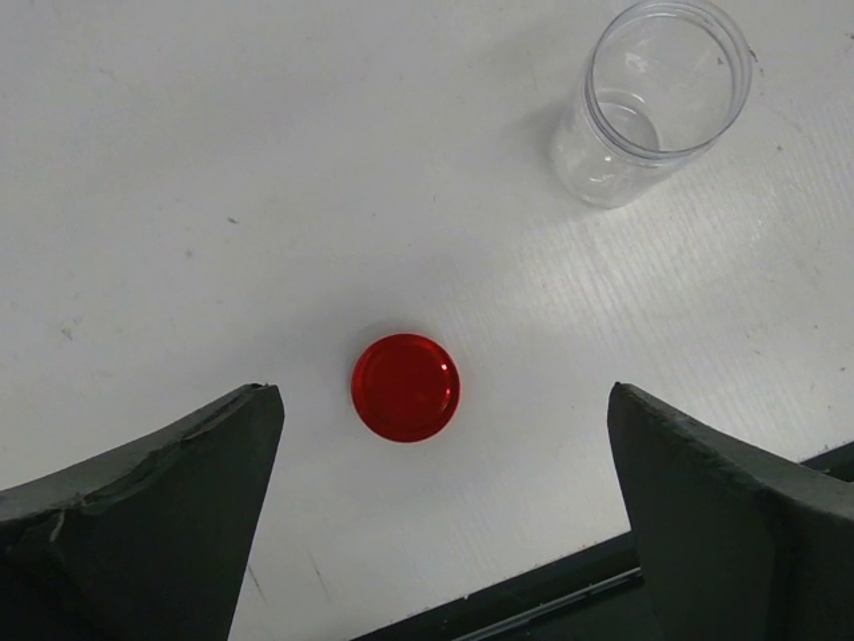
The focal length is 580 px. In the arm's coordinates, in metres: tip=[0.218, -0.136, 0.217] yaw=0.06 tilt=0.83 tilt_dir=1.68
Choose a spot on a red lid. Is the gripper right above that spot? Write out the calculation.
Red lid: at (404, 374)
Where the gripper would land: (467, 341)
Gap right in the image ≈ -0.036 m
Gap up in the image ≈ -0.019 m
Image right, in the arm's axes = (cos(yaw), sin(yaw)) = (cos(0.06), sin(0.06)) = (0.998, 0.060)
Image up, in the arm's axes = (-sin(yaw), cos(yaw)) = (-0.060, 0.998)
Move = gap right * image right + gap up * image up = -0.036 * (0.998, 0.060) + (-0.019) * (-0.060, 0.998) = (-0.035, -0.021) m
Goal = tip + move = (0.218, -0.136) + (-0.035, -0.021) = (0.183, -0.157) m
Length of the move = sqrt((-0.035)^2 + (-0.021)^2) = 0.041 m
Lined up (within 0.02 m)? 0.041 >= 0.02, so no
